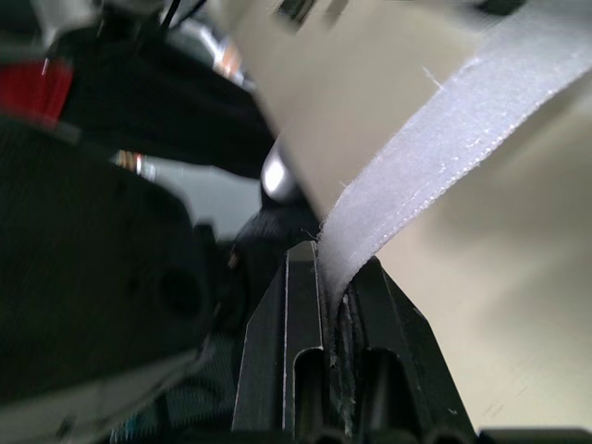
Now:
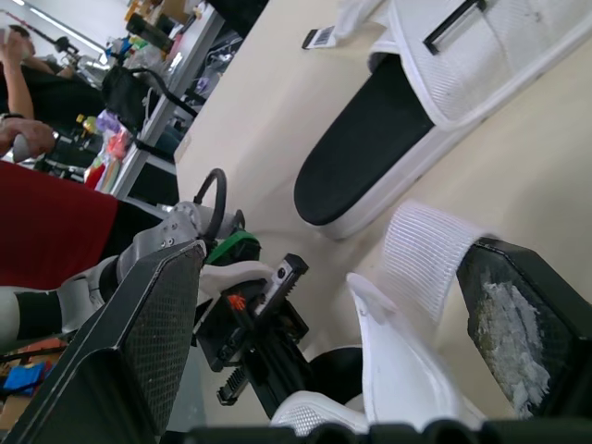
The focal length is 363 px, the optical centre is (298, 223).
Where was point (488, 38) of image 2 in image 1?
out of view
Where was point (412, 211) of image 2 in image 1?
moved
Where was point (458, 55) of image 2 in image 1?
out of view
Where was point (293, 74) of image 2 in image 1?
out of view
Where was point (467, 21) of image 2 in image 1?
out of view
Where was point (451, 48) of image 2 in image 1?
out of view
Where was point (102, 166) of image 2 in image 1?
out of view
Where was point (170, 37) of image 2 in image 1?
out of view
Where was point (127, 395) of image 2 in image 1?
on the gripper
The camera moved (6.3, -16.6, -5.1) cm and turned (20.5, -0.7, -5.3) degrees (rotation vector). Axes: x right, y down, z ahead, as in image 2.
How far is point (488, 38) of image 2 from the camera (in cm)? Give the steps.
Match in image 1: out of view, so can't triangulate
Depth ≈ 16.5 cm
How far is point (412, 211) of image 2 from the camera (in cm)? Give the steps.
Match in image 1: it moved, so can't triangulate
Depth ≈ 10.8 cm
